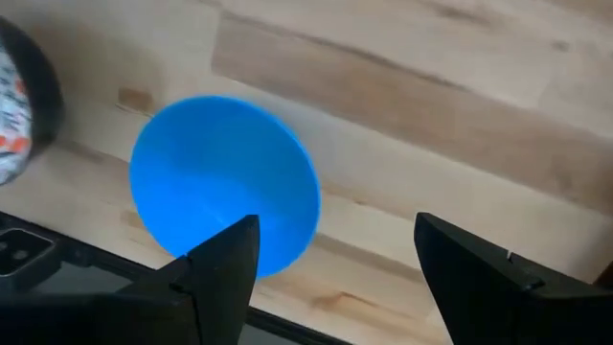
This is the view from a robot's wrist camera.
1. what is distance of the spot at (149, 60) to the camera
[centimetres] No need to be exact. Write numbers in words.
twenty-two centimetres
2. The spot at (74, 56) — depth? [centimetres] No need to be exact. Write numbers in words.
twenty-three centimetres
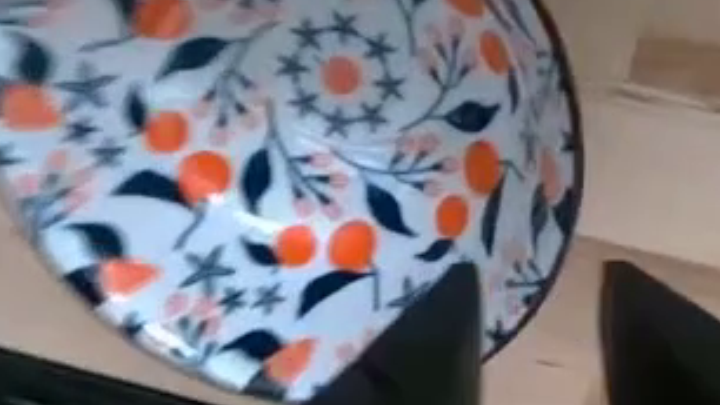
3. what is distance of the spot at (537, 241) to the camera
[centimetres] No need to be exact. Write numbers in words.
fifteen centimetres
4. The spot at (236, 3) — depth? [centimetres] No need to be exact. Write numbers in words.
seventeen centimetres
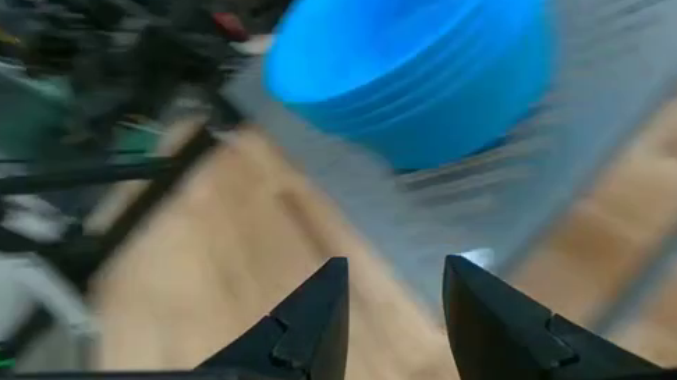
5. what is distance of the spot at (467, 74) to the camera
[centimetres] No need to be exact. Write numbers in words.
sixteen centimetres
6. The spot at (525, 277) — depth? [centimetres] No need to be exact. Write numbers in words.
thirty centimetres
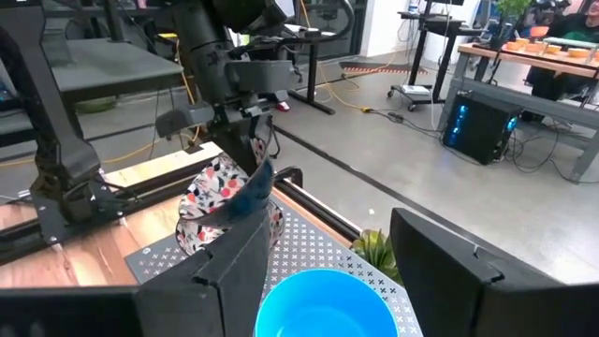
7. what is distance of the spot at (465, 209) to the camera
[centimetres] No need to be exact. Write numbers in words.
two hundred thirteen centimetres
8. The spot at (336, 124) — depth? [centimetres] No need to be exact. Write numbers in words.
three hundred thirty-three centimetres
